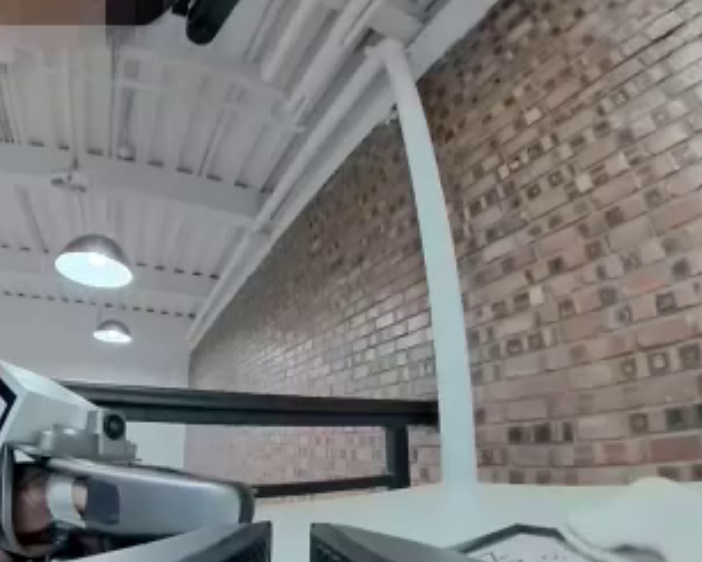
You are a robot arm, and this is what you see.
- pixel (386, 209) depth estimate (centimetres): 158
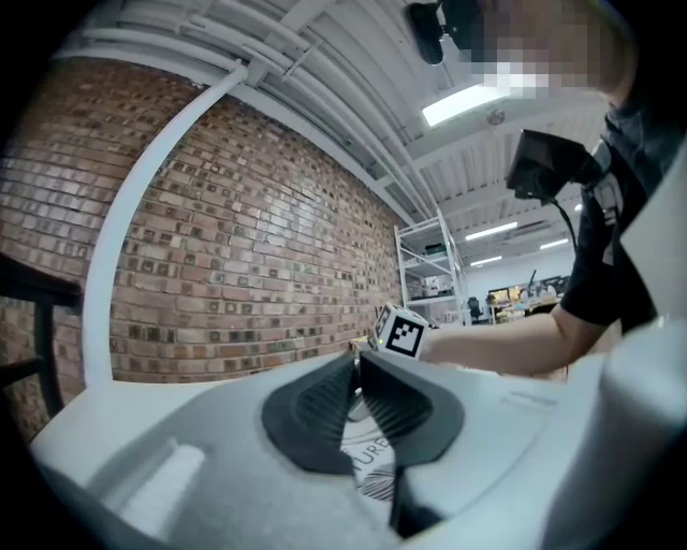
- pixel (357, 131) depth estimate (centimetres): 136
